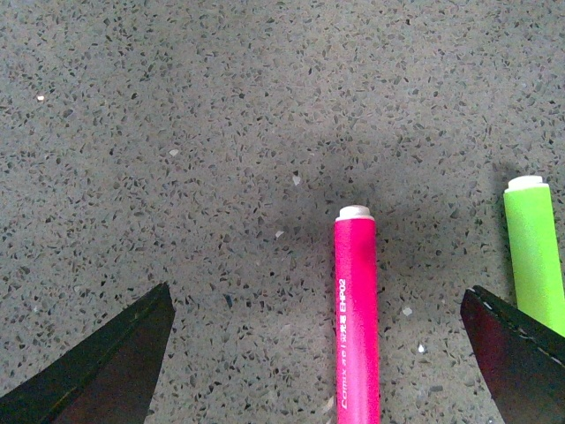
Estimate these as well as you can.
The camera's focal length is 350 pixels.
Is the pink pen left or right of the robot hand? right
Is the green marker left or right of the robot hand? right
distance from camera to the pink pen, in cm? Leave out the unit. 12.3
